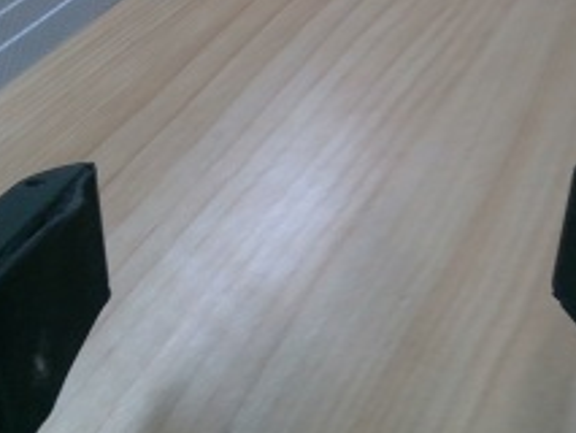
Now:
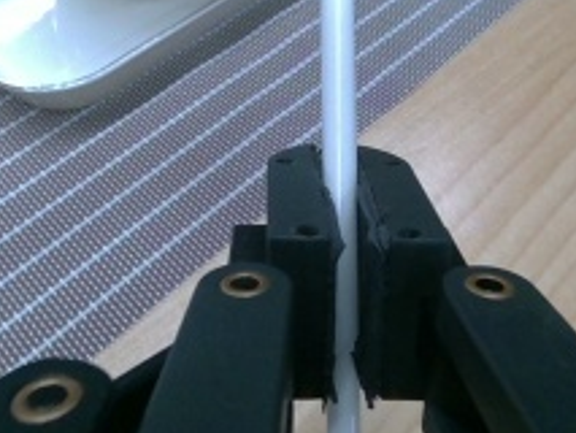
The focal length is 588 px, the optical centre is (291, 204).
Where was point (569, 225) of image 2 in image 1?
[353, 34]
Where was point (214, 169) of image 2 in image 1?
out of view
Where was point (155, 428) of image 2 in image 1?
on the gripper
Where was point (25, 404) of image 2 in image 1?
on the gripper
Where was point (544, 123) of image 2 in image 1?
out of view
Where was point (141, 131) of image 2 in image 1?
out of view
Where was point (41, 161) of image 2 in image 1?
out of view
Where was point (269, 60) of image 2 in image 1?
out of view
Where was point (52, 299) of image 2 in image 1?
out of view
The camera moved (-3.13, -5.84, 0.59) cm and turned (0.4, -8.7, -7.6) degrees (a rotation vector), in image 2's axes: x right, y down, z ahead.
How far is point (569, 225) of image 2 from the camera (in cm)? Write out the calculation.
In image 1: (353, 34)
Lens distortion: small
Without the rotation = (353, 34) rotated by (-0.4, 8.7, 7.6) degrees = (468, 49)
Parallax in y = 49 − 225 = -176 px
Pixels from centre = 49 − 204 = -155 px
Depth = (focal length × move down − pixels from centre × move ahead) ÷ parallax = (588 × (-5.84) − (-155) × 0.59) ÷ (-176) = (-3433.92 − (-91.45)) ÷ (-176) = -3342.47 ÷ (-176) = 19.0 cm
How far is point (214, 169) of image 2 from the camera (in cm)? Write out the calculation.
In image 1: out of view, so can't triangulate
Depth ≈ 19.7 cm
